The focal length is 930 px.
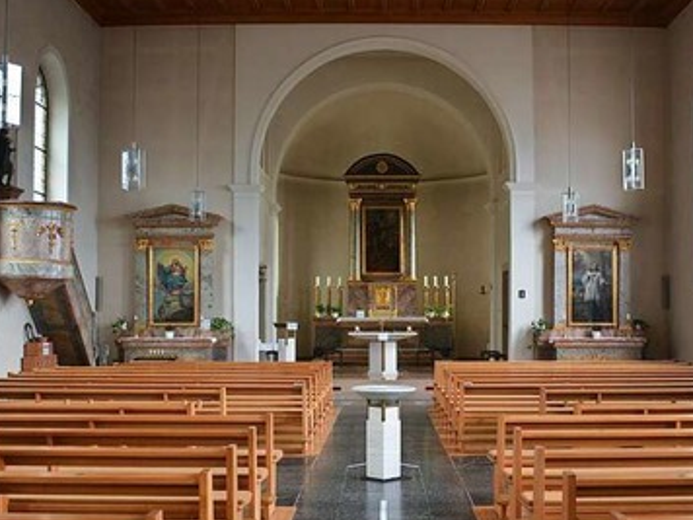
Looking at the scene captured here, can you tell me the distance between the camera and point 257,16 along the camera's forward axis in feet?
59.8

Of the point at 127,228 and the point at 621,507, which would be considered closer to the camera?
the point at 621,507

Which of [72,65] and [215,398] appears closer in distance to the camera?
[215,398]

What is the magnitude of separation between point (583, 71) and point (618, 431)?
13393mm

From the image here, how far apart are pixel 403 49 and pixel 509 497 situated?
1317 cm

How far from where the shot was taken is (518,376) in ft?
34.3

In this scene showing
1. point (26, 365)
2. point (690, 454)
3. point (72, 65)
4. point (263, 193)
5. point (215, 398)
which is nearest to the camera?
point (690, 454)

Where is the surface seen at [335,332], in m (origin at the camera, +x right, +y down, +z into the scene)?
(-0.26, 1.83, 23.47)

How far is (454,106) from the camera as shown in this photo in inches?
824

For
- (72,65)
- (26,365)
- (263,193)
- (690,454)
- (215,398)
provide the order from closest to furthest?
(690,454) < (215,398) < (26,365) < (72,65) < (263,193)

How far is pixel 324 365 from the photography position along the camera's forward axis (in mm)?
13356

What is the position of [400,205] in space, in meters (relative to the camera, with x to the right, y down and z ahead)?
(1.38, -1.38, 23.76)

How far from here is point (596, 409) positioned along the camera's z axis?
7.19m

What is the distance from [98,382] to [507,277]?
1106cm

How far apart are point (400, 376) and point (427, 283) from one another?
523 cm

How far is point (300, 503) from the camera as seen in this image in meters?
7.19

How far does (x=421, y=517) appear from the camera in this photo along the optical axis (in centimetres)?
667

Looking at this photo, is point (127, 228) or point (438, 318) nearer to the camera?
point (127, 228)

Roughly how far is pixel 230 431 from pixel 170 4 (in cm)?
1363

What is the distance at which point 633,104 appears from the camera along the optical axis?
18.0 m

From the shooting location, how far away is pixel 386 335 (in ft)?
51.8

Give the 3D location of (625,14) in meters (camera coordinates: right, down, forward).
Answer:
(5.42, -4.75, 17.98)

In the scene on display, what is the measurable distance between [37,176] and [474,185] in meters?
11.6
